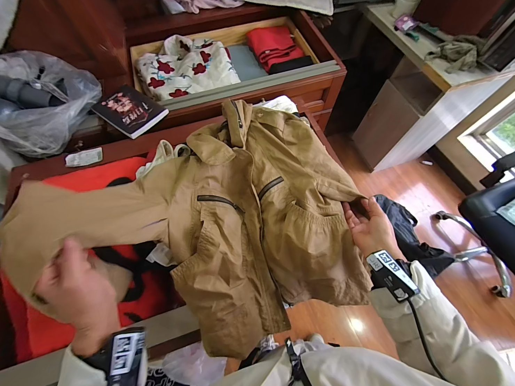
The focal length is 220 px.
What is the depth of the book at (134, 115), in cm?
70.2
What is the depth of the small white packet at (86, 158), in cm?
62.6
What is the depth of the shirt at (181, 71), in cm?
88.3
